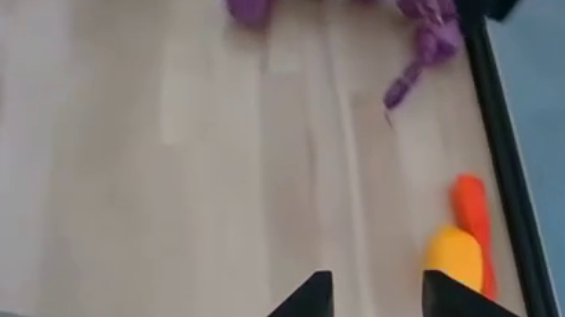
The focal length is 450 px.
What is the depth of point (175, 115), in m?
0.435
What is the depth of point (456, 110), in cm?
48.8
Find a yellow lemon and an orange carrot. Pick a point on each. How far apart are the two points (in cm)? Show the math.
Yellow lemon: at (455, 251), depth ≈ 39.1 cm
Orange carrot: at (467, 192), depth ≈ 42.4 cm
Gap across the image ≈ 5.8 cm
Depth gap = 42.4 - 39.1 = 3.3 cm
Distance = √(gap across the image² + depth gap²) = √(5.8² + 3.3²) = 6.7 cm
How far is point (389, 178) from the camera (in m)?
0.449
